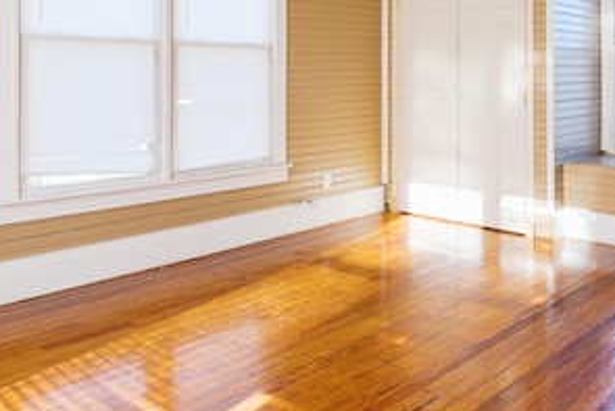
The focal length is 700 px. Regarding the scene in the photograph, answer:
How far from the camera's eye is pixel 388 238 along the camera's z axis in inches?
227

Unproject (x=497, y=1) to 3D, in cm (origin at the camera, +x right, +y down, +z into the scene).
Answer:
(159, -172, 564)

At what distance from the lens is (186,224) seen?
17.3 feet

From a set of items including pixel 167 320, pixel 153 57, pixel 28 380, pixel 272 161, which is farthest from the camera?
pixel 272 161

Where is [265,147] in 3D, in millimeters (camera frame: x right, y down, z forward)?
(-317, -477, 5720)

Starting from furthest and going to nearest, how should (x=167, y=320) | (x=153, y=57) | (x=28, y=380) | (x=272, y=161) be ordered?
(x=272, y=161), (x=153, y=57), (x=167, y=320), (x=28, y=380)

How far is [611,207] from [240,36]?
3.17m

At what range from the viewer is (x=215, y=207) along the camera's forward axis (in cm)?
544

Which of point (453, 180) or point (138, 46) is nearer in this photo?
point (138, 46)

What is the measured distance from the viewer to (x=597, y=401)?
2.90 meters

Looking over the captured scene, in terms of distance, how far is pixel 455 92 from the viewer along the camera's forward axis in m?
6.06

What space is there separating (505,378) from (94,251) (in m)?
2.80

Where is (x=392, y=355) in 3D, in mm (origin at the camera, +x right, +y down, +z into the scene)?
(424, 713, 3492)

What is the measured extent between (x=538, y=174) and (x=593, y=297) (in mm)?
1625

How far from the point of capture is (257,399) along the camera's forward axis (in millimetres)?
3121

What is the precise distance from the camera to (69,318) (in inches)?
166

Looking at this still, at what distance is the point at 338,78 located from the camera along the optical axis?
20.4 feet

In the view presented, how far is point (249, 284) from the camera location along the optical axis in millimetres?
4696

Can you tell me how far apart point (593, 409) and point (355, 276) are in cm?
214

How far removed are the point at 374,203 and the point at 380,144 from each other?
555 millimetres

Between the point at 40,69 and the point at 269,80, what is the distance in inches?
70.6

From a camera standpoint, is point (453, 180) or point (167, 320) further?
point (453, 180)
